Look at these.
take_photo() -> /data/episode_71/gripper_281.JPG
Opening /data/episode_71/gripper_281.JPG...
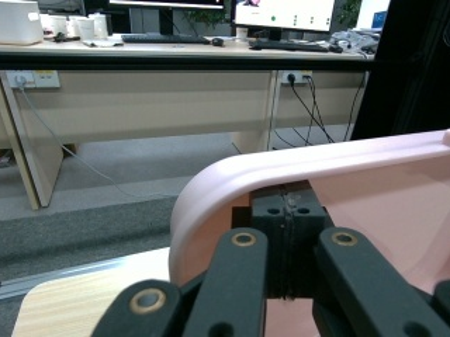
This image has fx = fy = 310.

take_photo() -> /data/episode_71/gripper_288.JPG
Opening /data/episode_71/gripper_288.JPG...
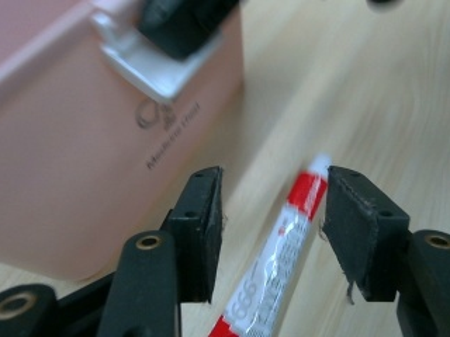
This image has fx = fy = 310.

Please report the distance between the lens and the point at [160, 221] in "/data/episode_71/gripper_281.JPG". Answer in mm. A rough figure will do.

~1484 mm

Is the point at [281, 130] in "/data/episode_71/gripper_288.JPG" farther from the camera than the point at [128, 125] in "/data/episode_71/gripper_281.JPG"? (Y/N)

N

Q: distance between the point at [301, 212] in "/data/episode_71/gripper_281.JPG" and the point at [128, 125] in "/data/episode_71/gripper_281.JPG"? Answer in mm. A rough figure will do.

~1482 mm

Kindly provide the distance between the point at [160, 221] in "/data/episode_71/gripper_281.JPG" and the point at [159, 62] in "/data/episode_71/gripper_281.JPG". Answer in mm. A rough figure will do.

~822 mm

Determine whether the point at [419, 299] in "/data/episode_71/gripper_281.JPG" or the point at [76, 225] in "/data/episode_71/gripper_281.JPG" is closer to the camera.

the point at [419, 299] in "/data/episode_71/gripper_281.JPG"

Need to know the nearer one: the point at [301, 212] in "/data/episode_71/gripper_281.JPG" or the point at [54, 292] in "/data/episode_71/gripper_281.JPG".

the point at [301, 212] in "/data/episode_71/gripper_281.JPG"

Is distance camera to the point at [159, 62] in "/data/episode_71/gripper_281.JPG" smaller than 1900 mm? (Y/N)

Y

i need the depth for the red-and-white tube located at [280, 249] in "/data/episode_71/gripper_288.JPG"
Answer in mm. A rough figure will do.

~168 mm

